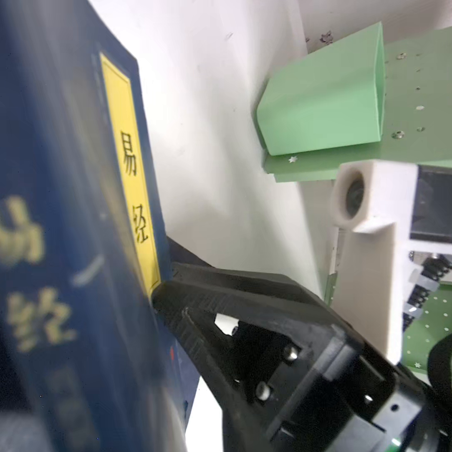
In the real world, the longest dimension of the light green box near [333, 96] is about 13 centimetres.
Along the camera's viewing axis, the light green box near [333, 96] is 23 centimetres out.
